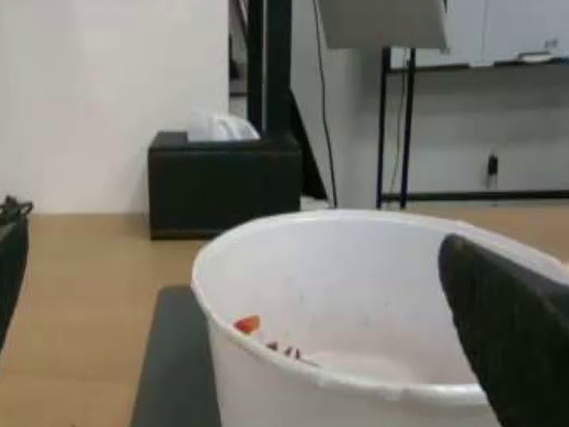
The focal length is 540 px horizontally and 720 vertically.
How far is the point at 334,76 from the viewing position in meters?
3.043

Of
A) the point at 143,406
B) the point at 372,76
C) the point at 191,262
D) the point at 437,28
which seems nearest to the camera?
the point at 143,406

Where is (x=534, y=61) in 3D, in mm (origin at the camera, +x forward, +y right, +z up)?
(2965, 1221, 565)

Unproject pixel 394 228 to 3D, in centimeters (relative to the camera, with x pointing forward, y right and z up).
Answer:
(43.9, 8.3, -0.9)

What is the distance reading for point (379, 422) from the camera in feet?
0.790

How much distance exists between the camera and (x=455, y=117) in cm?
317.7

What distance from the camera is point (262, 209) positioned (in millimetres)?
708

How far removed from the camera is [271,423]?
0.865ft

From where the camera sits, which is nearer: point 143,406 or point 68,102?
point 143,406

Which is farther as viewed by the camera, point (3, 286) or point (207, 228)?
point (207, 228)

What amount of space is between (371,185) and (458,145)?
1.632ft

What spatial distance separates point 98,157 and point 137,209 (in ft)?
0.276

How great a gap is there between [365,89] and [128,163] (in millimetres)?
2414

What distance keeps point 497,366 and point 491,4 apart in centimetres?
310.2

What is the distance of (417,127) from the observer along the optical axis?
10.343ft

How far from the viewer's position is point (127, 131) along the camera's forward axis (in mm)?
793

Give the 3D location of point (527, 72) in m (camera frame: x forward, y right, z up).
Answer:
(3.185, 1.280, 0.564)

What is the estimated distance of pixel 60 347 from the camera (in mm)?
453

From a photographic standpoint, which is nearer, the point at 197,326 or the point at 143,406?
the point at 143,406

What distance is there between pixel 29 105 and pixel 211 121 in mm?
286

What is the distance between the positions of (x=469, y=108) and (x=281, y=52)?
2.463 meters

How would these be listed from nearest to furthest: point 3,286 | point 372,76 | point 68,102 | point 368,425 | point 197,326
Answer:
point 3,286
point 368,425
point 197,326
point 68,102
point 372,76

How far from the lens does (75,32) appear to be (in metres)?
0.759
